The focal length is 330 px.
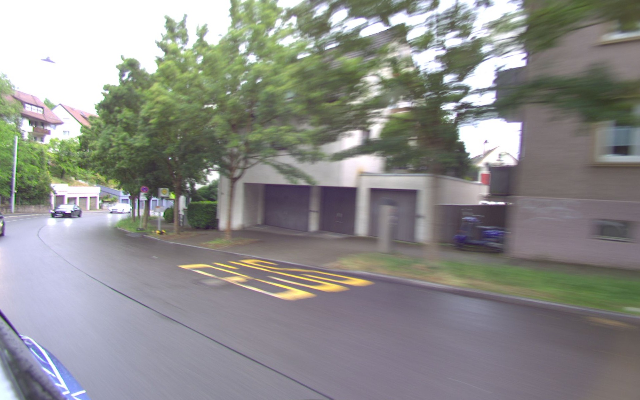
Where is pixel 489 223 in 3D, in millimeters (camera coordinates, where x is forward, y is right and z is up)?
(11382, 5987, -831)

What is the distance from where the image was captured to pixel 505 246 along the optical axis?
34.0 feet

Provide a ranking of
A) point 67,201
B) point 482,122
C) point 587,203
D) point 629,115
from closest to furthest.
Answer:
point 629,115
point 482,122
point 587,203
point 67,201

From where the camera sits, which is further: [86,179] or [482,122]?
[86,179]

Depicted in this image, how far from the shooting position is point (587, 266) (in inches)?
331

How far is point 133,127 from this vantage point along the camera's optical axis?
51.4 feet

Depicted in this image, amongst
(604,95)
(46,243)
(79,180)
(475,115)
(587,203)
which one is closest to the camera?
(604,95)

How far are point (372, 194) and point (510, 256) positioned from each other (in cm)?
634

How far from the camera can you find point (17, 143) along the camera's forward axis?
37127 mm

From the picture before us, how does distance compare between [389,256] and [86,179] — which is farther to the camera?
[86,179]

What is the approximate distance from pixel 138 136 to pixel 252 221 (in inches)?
295

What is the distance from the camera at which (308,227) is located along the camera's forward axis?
17.6 metres

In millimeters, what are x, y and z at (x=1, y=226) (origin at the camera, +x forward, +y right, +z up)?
(16166, -15249, -1325)

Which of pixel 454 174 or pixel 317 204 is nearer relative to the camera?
pixel 454 174

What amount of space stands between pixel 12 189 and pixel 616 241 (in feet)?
175

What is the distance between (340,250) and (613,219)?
763 cm

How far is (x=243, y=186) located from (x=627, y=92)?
1661cm

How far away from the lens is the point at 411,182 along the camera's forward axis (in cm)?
1332

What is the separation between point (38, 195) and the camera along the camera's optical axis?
42.1m

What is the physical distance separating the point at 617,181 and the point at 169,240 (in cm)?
1728

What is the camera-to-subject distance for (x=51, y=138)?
206ft

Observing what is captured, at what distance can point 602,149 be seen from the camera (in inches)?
330

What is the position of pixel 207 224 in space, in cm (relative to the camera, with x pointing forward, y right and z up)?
(2214, -718, -167)
